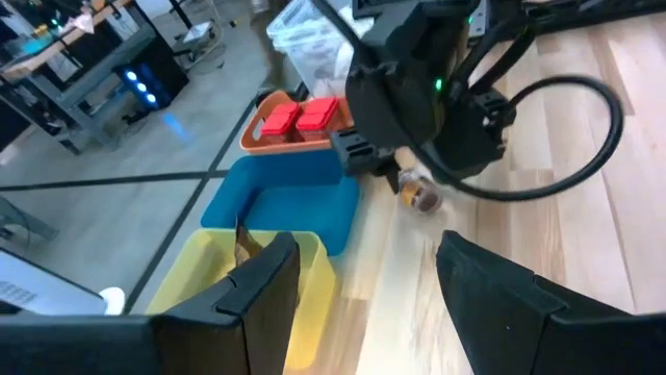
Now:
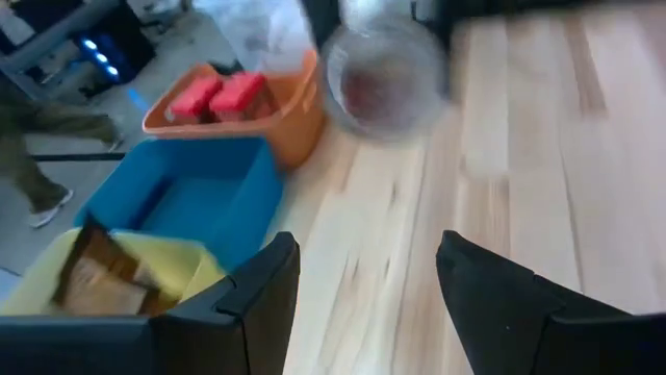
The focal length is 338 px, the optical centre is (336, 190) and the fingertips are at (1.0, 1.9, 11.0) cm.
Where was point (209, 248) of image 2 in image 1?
[321, 239]
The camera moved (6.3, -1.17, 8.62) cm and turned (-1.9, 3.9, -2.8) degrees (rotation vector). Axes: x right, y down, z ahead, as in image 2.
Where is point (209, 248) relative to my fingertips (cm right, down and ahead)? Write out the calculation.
Match in image 1: (321, 239)
Lens distortion: small
Without the rotation = (321, 239) rotated by (1.9, -3.9, 2.8) degrees = (296, 226)
Disparity in x = 296 - 209 = 87 px
Pixels from centre = 296 - 336 = -40 px
Depth = (focal length × move right - pixels from centre × move ahead) / disparity = (338 × 6.3 - (-40) × 8.62) / 87 = (2129.4 - (-344.8)) / 87 = 2474.2 / 87 = 28.4 cm
Right of the camera = (x - centre x) × depth / focal length = (209 - 336) × 28.4 / 338 = -10.7 cm
Down from the camera = (y - centre y) × depth / focal length = (248 - 190) × 28.4 / 338 = 4.9 cm
Offset = (right, down, depth) - fingertips = (-10.7, 4.9, 28.4) - (1.0, 1.9, 11.0) = (-11.7, 3.0, 17.4) cm
Between the fingers? no
